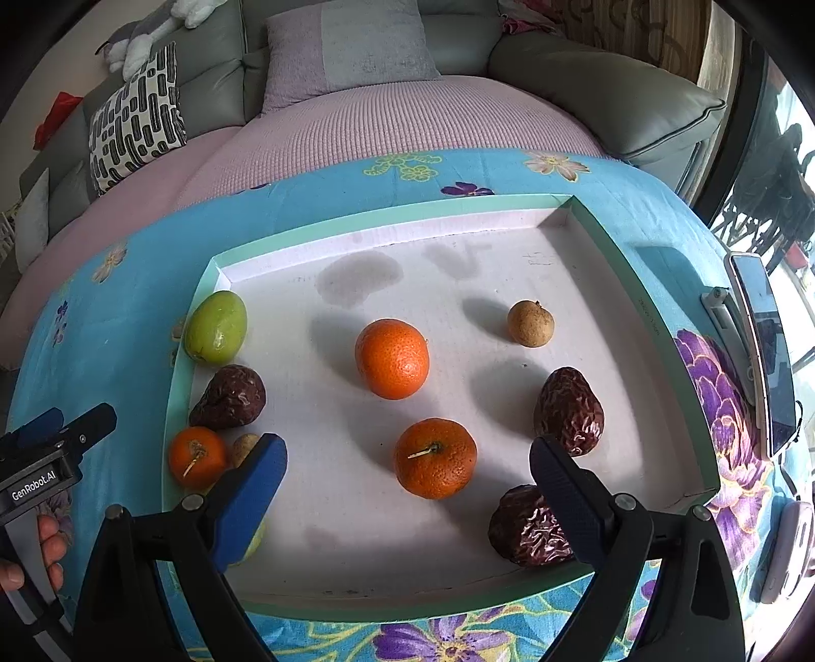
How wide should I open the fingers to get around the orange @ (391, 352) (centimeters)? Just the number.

3.4

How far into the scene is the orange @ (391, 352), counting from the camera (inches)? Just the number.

5.4

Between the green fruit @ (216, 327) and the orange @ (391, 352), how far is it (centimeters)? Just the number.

11.0

